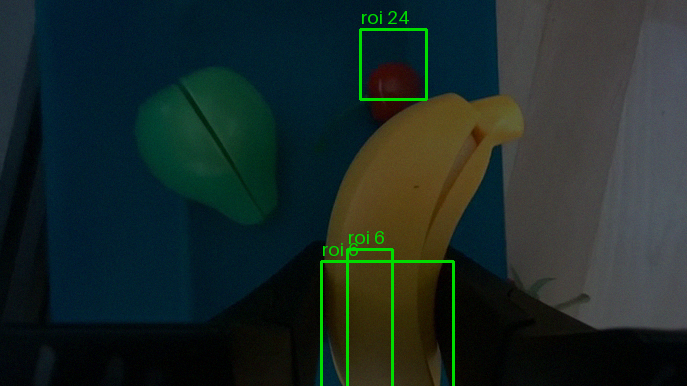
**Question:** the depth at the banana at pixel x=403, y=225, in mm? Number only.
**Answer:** 72

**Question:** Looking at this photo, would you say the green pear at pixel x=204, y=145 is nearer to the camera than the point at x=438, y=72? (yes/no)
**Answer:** yes

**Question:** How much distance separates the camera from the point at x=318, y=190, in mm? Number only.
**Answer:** 159

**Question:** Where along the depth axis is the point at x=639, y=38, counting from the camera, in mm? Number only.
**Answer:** 170

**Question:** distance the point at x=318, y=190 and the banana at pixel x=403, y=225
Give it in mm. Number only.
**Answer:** 91

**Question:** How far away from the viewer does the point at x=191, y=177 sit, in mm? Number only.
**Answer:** 115

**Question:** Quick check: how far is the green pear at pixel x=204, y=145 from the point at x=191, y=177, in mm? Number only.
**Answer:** 13

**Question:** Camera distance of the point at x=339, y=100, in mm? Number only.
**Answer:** 160

